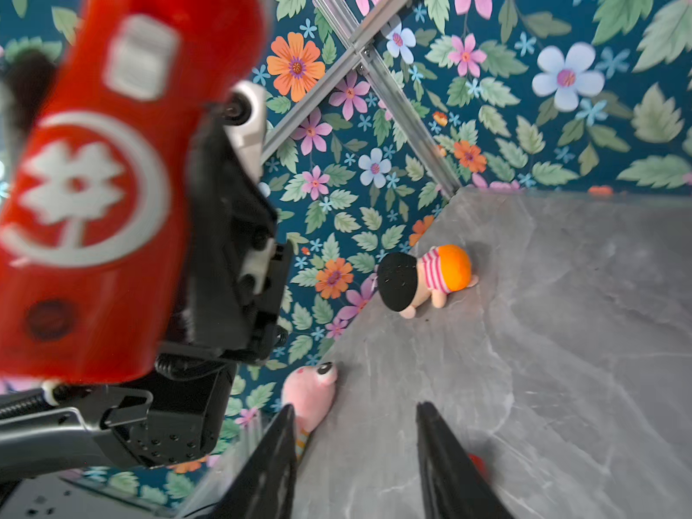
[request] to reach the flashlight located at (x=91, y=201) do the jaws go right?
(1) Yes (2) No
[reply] 2
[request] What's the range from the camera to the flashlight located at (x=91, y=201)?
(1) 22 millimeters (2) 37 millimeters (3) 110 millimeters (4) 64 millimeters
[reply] 4
